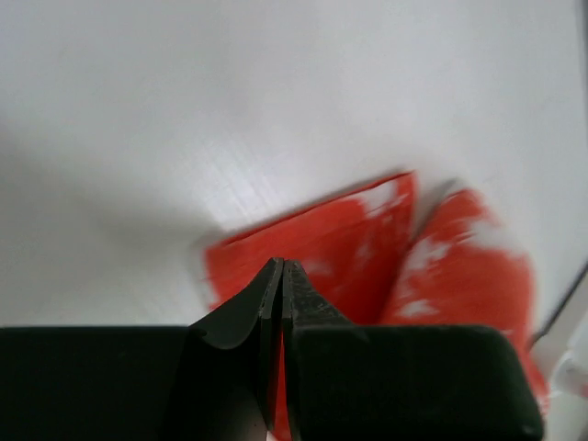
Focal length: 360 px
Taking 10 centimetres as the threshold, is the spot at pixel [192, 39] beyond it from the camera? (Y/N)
Y.
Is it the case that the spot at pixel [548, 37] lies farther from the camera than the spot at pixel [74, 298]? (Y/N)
Y.
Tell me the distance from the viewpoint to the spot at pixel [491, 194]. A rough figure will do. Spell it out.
Twenty-eight centimetres.
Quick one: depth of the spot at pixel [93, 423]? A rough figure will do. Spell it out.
Three centimetres.
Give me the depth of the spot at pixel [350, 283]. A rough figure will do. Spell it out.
Twenty-one centimetres.
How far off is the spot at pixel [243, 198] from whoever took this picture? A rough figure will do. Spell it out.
Seventeen centimetres.
